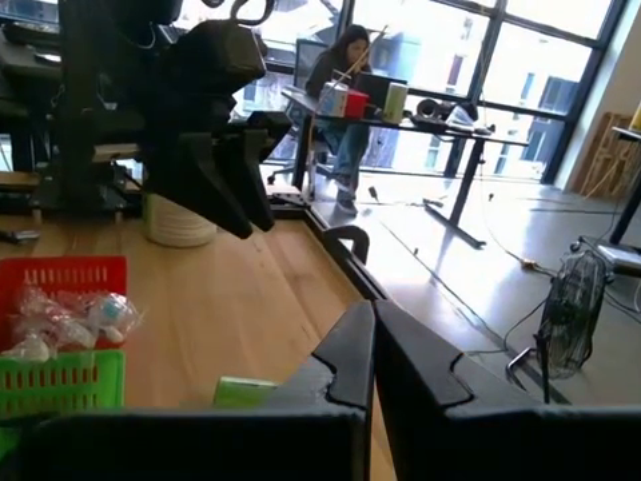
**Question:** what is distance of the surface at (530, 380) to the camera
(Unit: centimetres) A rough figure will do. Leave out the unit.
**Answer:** 181

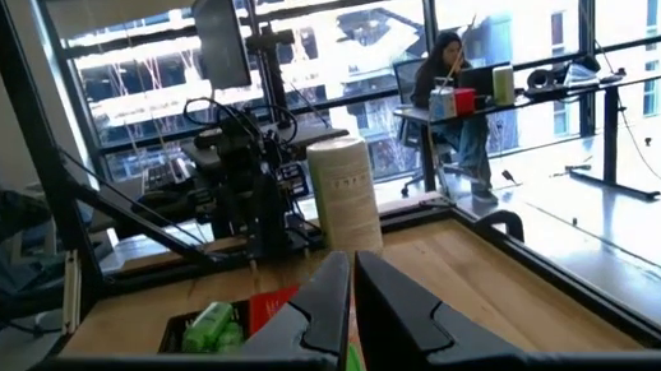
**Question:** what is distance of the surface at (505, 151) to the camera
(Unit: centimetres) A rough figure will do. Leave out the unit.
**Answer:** 380

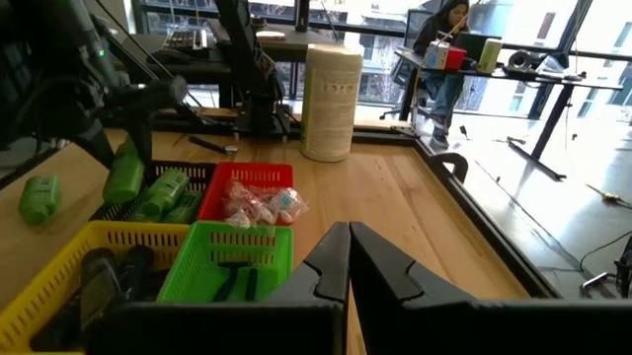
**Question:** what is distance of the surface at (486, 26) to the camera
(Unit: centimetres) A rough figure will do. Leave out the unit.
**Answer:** 329

